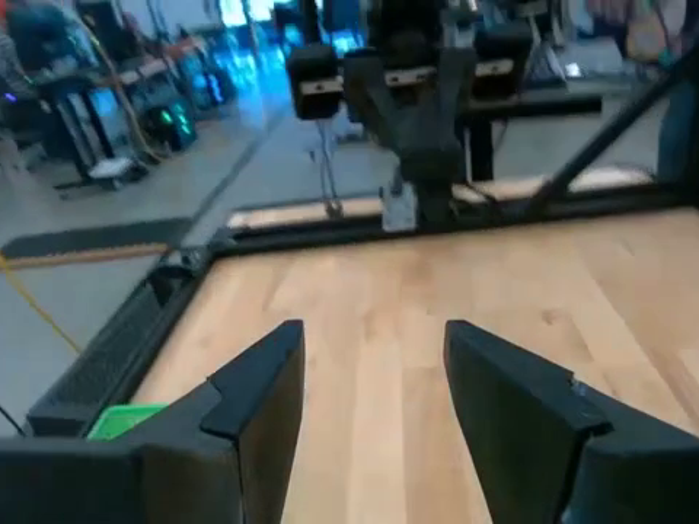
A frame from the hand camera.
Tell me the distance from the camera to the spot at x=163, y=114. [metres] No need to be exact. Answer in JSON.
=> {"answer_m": 4.60}
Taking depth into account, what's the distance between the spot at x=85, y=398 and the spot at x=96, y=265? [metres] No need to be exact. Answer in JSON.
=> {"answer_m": 2.12}
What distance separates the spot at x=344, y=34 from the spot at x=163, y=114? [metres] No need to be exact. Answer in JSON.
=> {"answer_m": 4.02}
